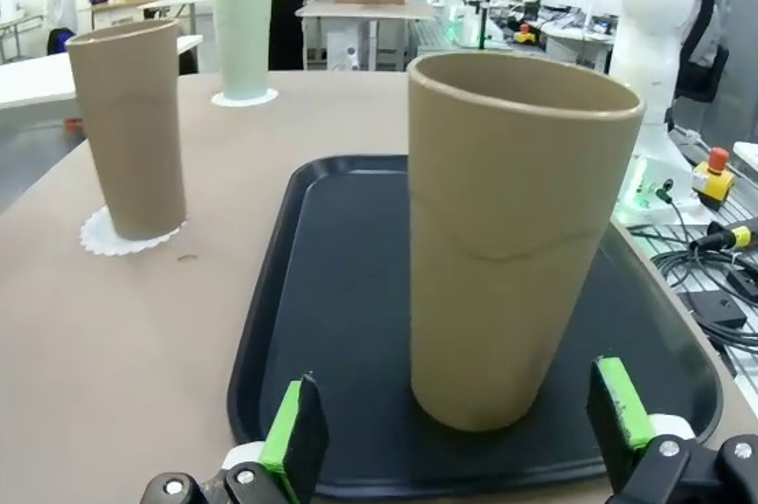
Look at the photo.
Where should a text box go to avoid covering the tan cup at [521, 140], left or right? left
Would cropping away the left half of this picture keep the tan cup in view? yes
